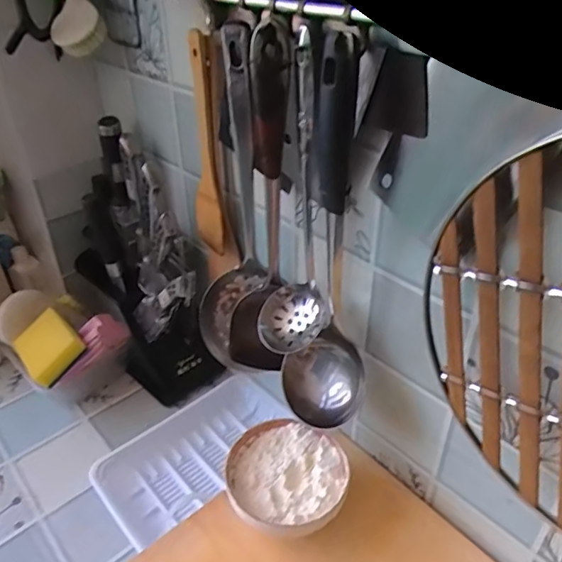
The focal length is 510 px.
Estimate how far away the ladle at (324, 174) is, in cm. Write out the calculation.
Edges: (324, 25), (321, 427)
Real span ≈ 32.0 cm
Span in pixels = √((324 − 321)² + (427 − 25)²) = 402 px
Depth = focal length × real span / span in pixels = 510 × 32.0 / 402 = 40.6 cm
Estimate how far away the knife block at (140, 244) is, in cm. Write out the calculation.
Edges: (97, 123), (224, 373)
Real span ≈ 38.3 cm
Span in pixels = √((224 − 97)² + (373 − 123)²) = 280 px
Depth = focal length × real span / span in pixels = 510 × 38.3 / 280 = 69.8 cm
